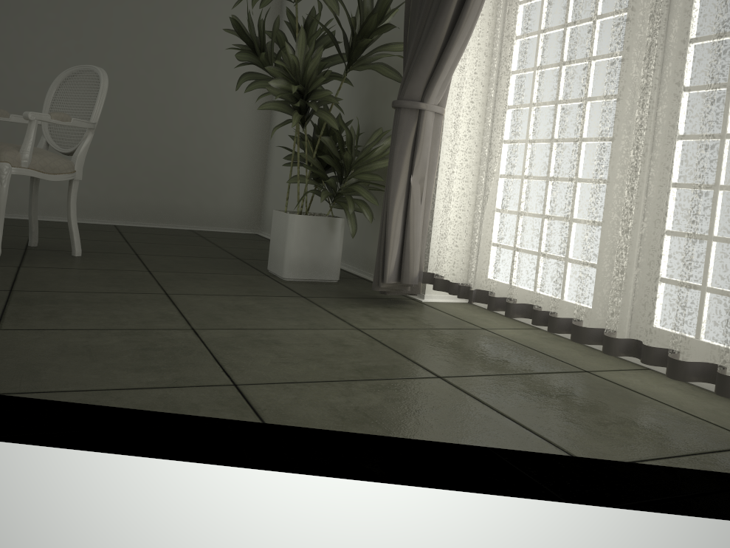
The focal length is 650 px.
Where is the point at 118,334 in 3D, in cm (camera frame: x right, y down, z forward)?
(-78, 19, 207)

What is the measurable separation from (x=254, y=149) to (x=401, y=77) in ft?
9.55

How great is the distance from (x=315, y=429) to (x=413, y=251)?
137 centimetres

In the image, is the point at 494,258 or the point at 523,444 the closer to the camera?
the point at 523,444

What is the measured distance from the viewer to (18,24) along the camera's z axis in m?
4.87

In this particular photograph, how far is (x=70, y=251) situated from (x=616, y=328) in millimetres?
2962

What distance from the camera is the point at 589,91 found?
2185 millimetres

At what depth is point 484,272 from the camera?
2.75 m

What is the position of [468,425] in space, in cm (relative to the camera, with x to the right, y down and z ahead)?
(25, 36, 160)

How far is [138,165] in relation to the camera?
5.42 m

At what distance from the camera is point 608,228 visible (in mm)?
2128

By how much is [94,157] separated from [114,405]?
4.31 metres

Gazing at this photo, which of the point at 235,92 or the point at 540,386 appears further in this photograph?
the point at 235,92

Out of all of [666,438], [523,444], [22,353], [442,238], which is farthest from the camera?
[442,238]

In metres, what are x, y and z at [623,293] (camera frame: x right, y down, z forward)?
(0.80, 0.06, 2.03)

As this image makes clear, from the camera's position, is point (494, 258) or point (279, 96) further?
point (279, 96)

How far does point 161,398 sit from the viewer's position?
1560mm

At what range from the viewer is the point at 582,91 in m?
2.20

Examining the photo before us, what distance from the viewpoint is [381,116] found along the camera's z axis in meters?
3.79

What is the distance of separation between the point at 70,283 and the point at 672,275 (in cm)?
233

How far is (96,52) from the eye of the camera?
5.13 meters

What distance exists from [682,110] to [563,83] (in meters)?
0.52

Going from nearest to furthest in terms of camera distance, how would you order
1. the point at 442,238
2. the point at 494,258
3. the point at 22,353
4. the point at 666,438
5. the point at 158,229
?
the point at 666,438 → the point at 22,353 → the point at 494,258 → the point at 442,238 → the point at 158,229
